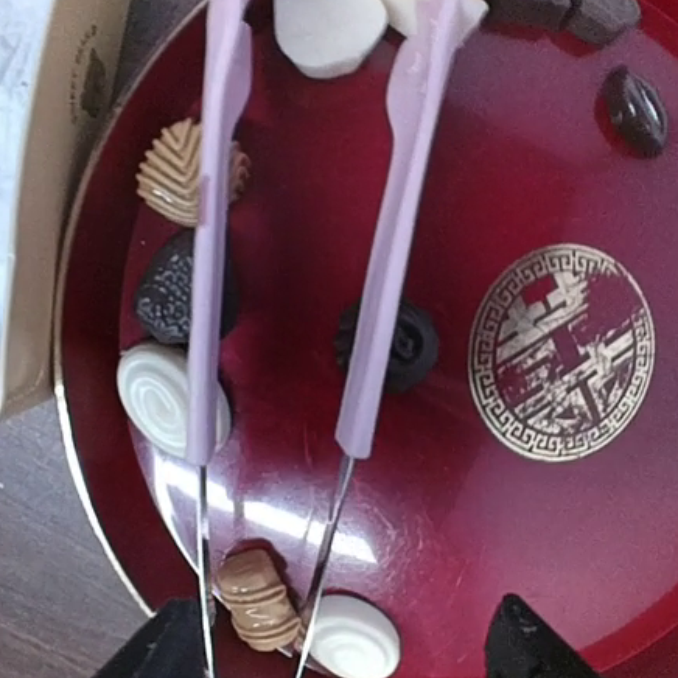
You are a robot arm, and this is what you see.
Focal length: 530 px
Prompt: Scanning this image right to left, as in Arabic, would you reach the red tray at (677, 509) before or after the centre? Return JSON.
Response: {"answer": "before"}

Prompt: Reading the photo left to right like a line of English text, do you come to the red tray at (677, 509) before or after the photo's centre? Return JSON.
Response: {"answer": "after"}

